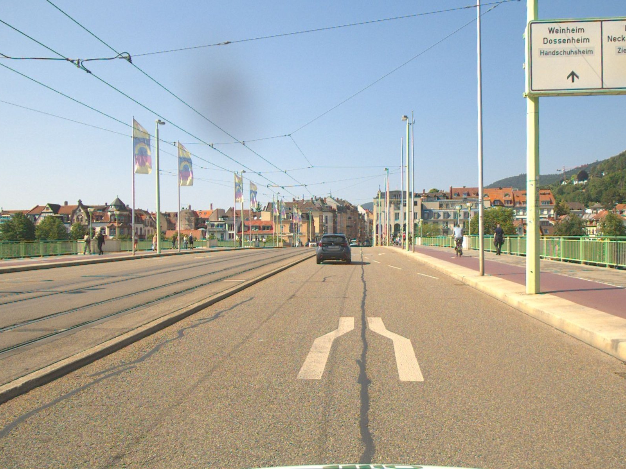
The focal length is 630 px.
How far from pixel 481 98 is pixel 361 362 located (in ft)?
48.1

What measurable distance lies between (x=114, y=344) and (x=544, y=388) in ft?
17.8

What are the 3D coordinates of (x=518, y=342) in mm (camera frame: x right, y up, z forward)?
(2965, -1487, 8987)

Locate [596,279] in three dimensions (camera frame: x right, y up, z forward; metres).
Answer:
(7.57, -1.14, 16.56)

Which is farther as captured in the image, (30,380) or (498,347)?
(498,347)

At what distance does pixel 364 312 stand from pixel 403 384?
605 centimetres

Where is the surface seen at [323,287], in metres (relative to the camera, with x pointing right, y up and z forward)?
(0.30, -1.45, 17.97)

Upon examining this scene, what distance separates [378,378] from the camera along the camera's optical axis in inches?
265

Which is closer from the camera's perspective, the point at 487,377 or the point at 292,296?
the point at 487,377

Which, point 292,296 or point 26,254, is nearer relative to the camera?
point 292,296

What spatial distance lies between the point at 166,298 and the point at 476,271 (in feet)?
37.9

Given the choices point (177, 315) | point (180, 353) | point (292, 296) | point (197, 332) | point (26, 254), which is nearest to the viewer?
point (180, 353)

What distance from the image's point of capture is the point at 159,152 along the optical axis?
2127 inches

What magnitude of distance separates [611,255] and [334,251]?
13271 millimetres

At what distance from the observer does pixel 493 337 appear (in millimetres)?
9384

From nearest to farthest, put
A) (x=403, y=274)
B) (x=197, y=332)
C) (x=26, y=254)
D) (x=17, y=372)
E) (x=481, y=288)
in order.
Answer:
(x=17, y=372) < (x=197, y=332) < (x=481, y=288) < (x=403, y=274) < (x=26, y=254)

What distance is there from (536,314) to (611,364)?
14.1 ft

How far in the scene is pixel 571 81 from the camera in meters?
13.6

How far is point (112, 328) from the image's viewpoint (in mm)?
9820

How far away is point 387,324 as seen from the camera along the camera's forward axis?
35.6 ft

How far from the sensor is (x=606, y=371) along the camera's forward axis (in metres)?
7.06

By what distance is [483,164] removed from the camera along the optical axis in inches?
791

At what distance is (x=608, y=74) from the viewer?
13.5m
